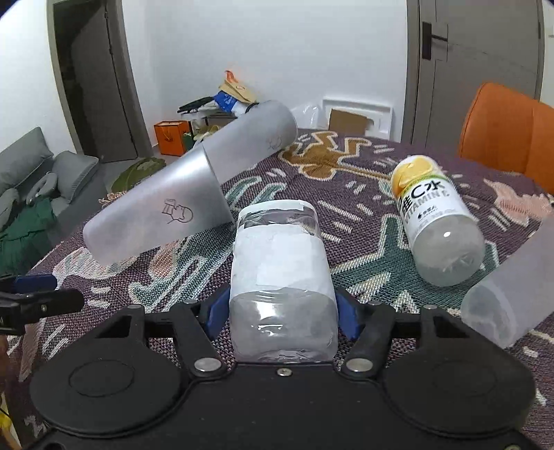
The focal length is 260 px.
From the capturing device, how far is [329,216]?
0.268 metres

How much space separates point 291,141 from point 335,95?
1.364 metres

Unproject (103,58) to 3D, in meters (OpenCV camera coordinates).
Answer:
(-1.860, -1.764, 1.717)

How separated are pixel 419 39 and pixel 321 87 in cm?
72.3

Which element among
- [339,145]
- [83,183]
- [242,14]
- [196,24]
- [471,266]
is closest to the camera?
[471,266]

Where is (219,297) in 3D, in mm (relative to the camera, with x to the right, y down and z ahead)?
(-30, 32, 115)

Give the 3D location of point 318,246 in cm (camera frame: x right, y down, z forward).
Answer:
(1.9, 0.9, 14.3)

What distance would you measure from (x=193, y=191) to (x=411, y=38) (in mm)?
1540

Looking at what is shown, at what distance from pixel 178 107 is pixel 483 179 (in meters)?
2.421

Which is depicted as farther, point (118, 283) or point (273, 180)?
point (273, 180)

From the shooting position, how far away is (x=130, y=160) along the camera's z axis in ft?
8.240

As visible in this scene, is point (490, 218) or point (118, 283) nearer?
point (118, 283)

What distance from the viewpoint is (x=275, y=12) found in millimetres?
1248

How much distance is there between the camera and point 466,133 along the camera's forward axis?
1.500ft

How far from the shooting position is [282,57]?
57.55 inches

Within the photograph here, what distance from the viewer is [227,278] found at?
0.214m

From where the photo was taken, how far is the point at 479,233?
0.153 metres

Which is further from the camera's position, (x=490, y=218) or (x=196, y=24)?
(x=196, y=24)

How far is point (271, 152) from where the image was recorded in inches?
14.65

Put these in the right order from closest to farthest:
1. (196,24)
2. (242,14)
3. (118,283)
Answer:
(118,283) < (242,14) < (196,24)

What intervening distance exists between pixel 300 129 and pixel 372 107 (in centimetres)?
122.6

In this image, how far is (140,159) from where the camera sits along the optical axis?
2.446 m

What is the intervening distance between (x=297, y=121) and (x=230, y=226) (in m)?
1.452
